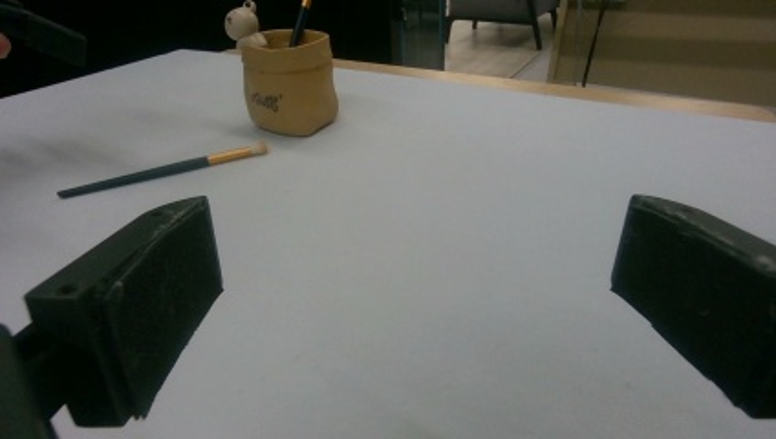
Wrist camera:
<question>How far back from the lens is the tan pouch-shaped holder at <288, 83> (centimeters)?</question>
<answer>32.9</answer>
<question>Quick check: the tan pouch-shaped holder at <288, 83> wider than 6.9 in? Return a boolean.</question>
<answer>false</answer>
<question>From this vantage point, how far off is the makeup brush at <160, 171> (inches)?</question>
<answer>12.3</answer>
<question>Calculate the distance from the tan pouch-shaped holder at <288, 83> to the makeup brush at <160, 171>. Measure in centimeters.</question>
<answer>12.4</answer>
